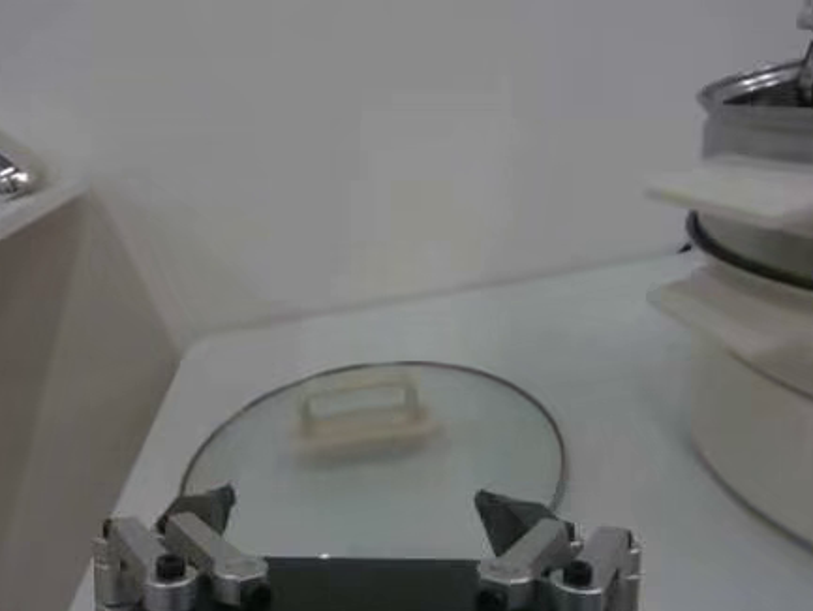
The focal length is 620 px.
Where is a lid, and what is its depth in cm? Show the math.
Location: (357, 459)
Edges: (194, 460), (564, 460)
Size in pixels = 564 - 194 = 370 px
Actual size ≈ 28.2 cm
Depth = focal length * actual size / size in pixels = 620 * 28.2 / 370 = 47.3 cm
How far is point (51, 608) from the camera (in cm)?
92.3
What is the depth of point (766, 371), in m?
0.304
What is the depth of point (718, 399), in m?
0.361
